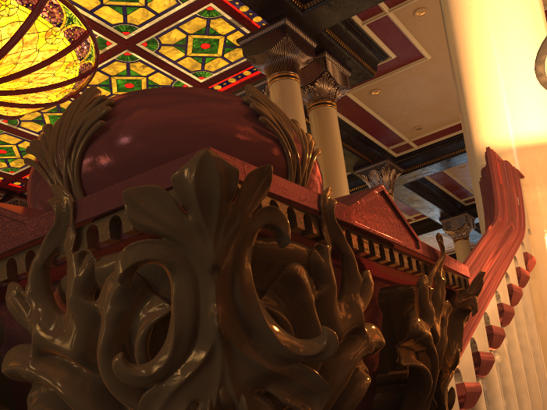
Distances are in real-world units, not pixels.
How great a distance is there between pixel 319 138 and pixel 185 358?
8243 millimetres

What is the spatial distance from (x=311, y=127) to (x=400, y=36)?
168 cm

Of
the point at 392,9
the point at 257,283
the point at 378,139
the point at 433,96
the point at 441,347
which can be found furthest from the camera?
the point at 378,139

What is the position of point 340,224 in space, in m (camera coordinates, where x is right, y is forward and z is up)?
(0.05, 0.55, -0.01)

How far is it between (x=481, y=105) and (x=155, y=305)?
6.78ft

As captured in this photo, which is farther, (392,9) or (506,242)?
(392,9)

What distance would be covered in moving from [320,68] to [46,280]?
837cm

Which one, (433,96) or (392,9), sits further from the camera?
(433,96)

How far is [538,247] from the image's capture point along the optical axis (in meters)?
2.10

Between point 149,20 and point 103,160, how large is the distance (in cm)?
808

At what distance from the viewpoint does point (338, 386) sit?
50cm

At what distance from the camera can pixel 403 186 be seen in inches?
518

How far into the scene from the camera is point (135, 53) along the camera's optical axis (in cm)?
882

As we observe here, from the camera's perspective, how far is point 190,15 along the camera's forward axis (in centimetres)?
837

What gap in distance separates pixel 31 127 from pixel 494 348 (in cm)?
961

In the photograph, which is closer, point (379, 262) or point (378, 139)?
point (379, 262)

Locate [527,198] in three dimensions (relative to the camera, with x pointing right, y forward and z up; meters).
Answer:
(0.81, 2.16, 0.03)

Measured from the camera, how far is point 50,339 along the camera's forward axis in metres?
0.48

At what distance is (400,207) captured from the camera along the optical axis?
15186 millimetres

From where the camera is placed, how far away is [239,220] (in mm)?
430

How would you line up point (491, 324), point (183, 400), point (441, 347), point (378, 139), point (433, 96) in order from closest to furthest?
point (183, 400)
point (441, 347)
point (491, 324)
point (433, 96)
point (378, 139)

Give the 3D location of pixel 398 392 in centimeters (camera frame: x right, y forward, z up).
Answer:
(13, 68, -19)

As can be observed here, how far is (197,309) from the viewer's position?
1.42 feet
